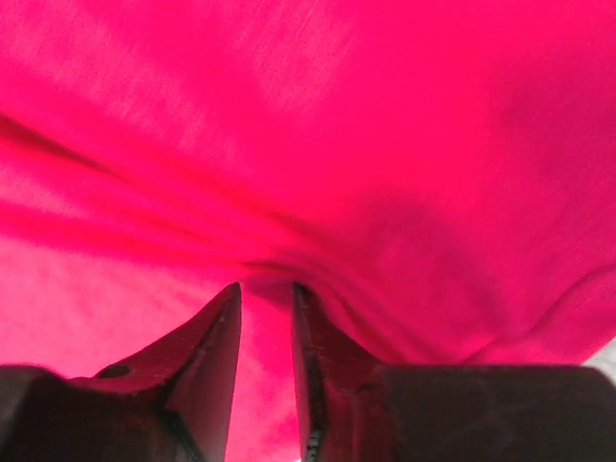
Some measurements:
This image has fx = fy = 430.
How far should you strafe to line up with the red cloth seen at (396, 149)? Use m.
right by 0.037 m
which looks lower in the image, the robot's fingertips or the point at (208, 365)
the point at (208, 365)
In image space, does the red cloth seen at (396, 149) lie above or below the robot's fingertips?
above
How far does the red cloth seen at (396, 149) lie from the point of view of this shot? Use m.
0.113 m
